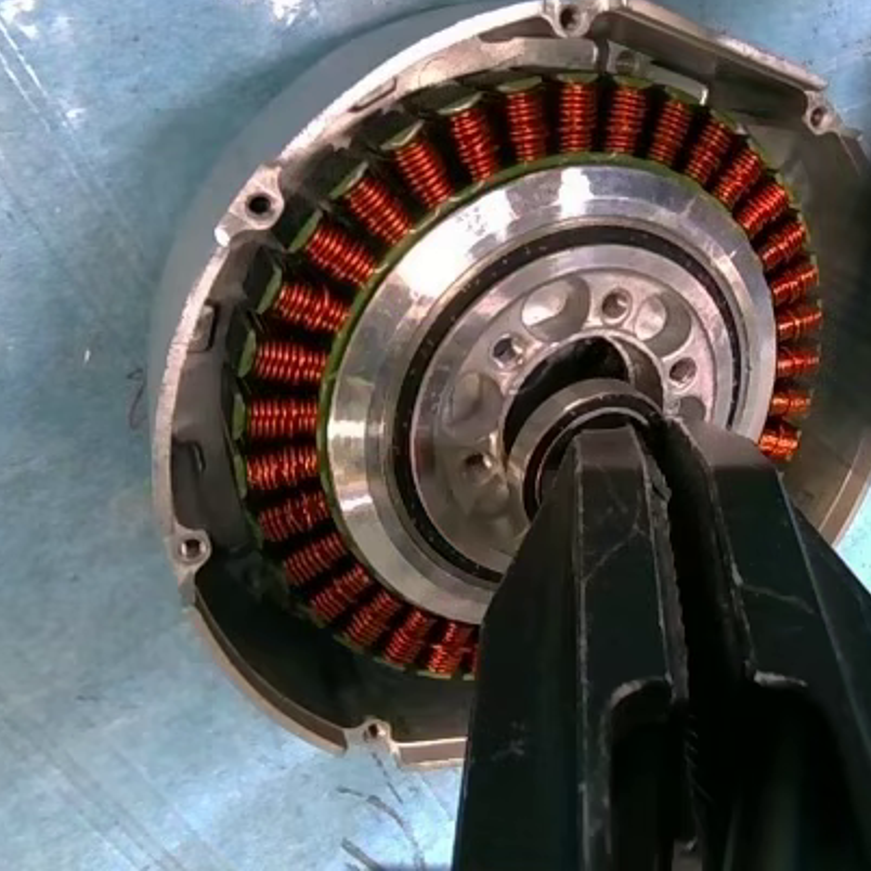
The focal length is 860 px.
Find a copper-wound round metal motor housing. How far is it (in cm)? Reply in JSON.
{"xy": [518, 222], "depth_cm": 9.6}
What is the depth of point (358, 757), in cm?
14.0
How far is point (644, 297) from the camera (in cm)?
10.5
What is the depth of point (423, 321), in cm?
9.5
